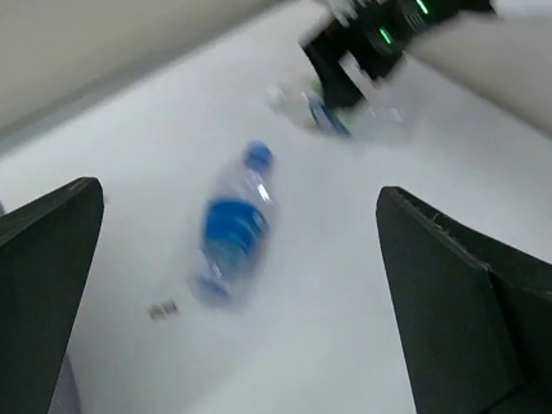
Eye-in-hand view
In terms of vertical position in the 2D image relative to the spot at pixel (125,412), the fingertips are further up.
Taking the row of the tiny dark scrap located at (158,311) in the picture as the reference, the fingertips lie above it.
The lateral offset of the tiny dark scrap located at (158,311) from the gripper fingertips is 3.9 inches to the left.
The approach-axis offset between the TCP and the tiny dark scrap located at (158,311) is 4.4 inches.
